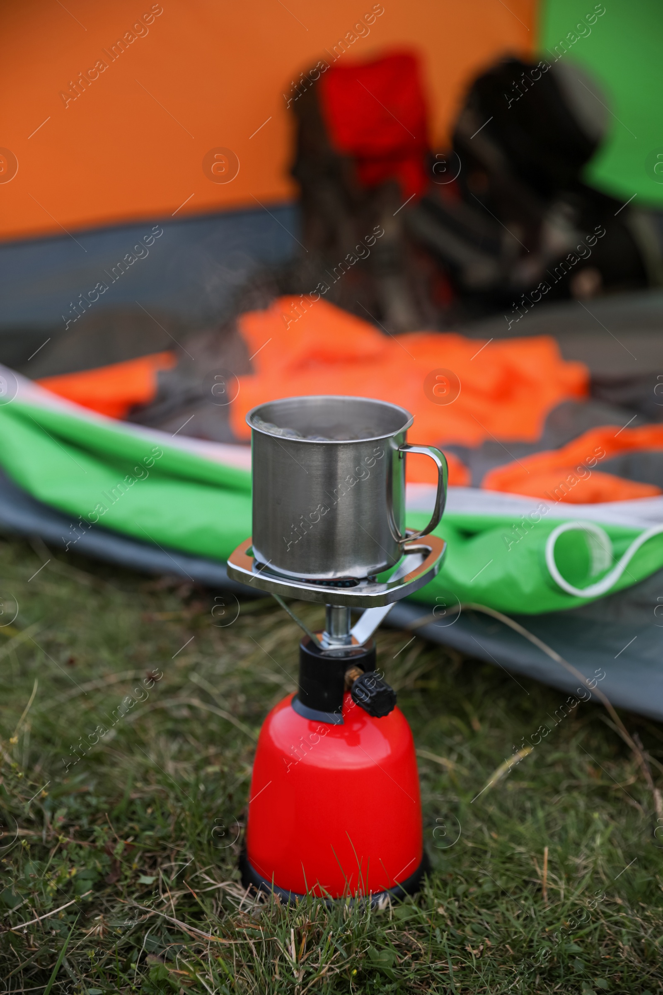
Say the depth of the mug handle at column 440, row 486. -> Around 634 mm.
Where along the depth axis is the red gas canister at column 335, row 804, counting from the camera? -> Around 634 mm.
distance from camera to the metal mug at column 332, row 486? -> Around 598 mm.
Straight-line distance, the metal mug at column 332, row 486 to the red gas canister at column 335, row 804? -> Around 178 mm.
Given the camping stove at column 343, row 688 and the spot at column 580, row 545, return the one closer to the camera. -> The camping stove at column 343, row 688.
What distance separates the camping stove at column 343, row 688 from the mug handle at column 440, row 486? -> Around 125 mm.
Along the viewing direction, how far away is the spot at column 568, row 641? -> Around 793 mm.
